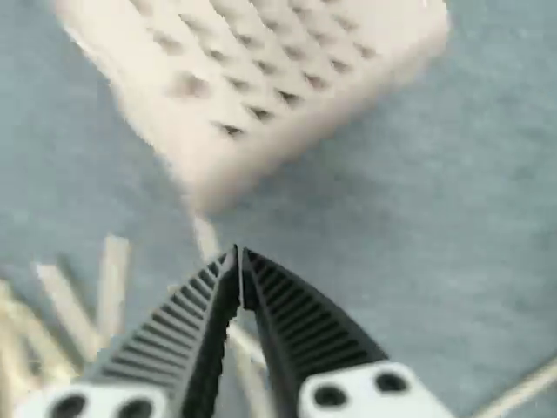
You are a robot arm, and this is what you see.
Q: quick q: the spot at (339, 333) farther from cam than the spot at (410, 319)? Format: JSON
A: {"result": false}
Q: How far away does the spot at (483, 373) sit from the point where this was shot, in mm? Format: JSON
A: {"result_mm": 221}
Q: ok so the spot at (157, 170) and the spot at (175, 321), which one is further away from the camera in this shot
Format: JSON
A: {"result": "spot at (157, 170)"}
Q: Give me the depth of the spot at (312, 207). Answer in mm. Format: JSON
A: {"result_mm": 225}
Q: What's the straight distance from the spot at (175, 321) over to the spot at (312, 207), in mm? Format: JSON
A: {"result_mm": 140}
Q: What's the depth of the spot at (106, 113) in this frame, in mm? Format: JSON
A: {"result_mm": 224}
